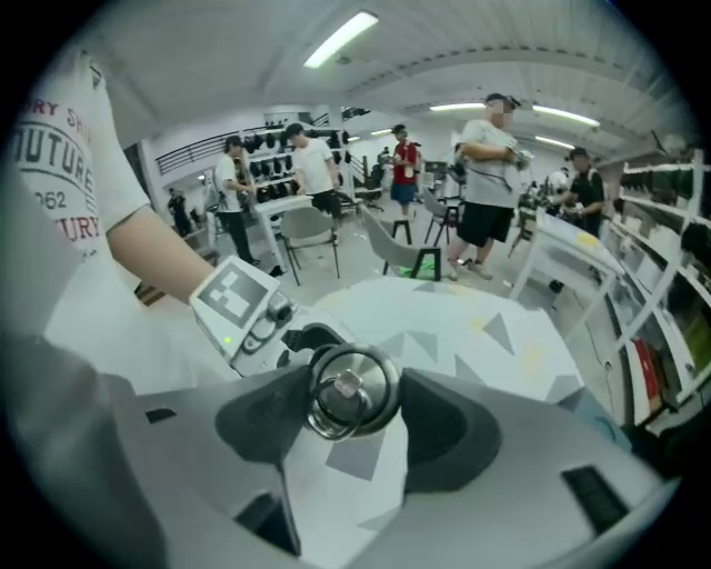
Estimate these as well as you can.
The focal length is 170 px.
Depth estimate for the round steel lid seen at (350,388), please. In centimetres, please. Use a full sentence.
From where the picture was taken, the round steel lid seen at (350,388) is about 8.3 centimetres away.
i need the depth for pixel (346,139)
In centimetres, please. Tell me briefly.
Pixel (346,139) sits 256.3 centimetres from the camera.
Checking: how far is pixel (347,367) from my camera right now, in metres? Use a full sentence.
Seen from the camera, pixel (347,367) lies at a depth of 0.094 metres.
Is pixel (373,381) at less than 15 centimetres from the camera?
Yes
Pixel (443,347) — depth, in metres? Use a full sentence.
The estimated depth of pixel (443,347) from the camera is 0.263 metres.
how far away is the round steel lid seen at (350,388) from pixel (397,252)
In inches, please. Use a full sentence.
Measured in 3D, the distance from pixel (397,252) to the round steel lid seen at (350,388) is 30.5 inches.
